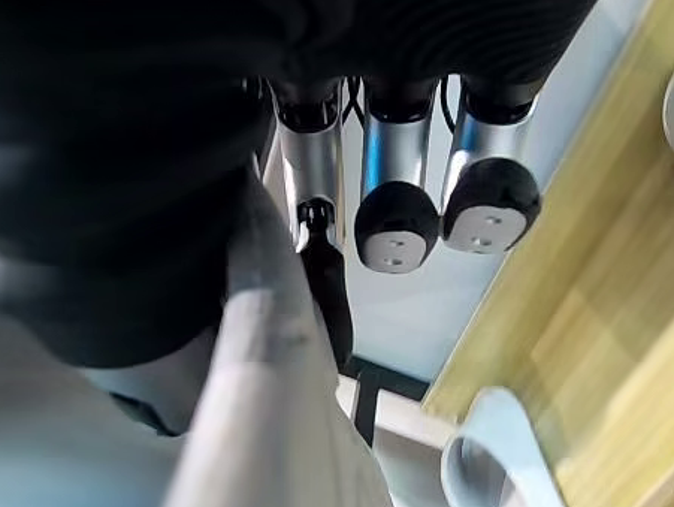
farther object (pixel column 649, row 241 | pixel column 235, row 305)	pixel column 649, row 241
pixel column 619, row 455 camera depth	0.286 m
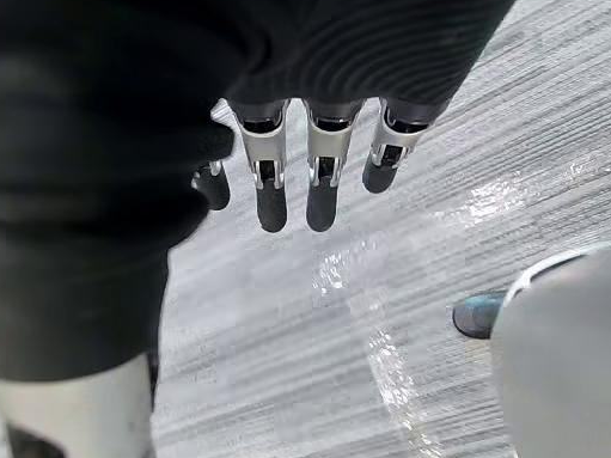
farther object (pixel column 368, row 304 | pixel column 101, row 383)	pixel column 368, row 304
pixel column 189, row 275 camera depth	0.720 m
